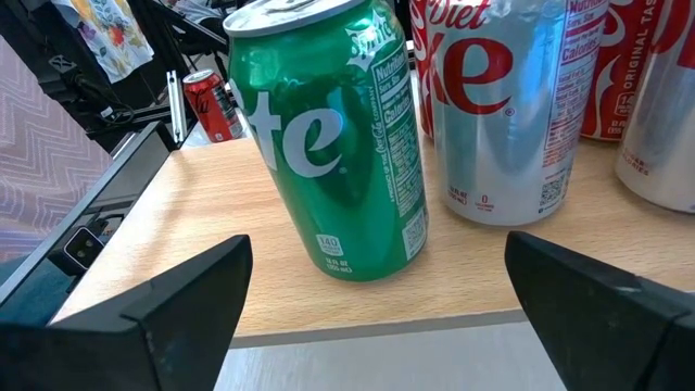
1. If a cloth were dragged sideways across the view toward the left, which would be the final one it met, the red can at <619, 61> or the green can at <319, 71>?
The green can.
2. Moving a pointer leftward across the image, is the green can at <319, 71> reached after the silver can at <513, 48>?
Yes.
3. If I want to set a napkin beside the silver can at <513, 48> on the side away from the red can at <619, 61>, which side of the silver can at <513, 48> is that in the image, left or right?
Left.
4. A helper must lay a rope straight from the camera to one object. Which requires the longest rope, the red can at <619, 61> or the green can at <319, 71>?
The red can.
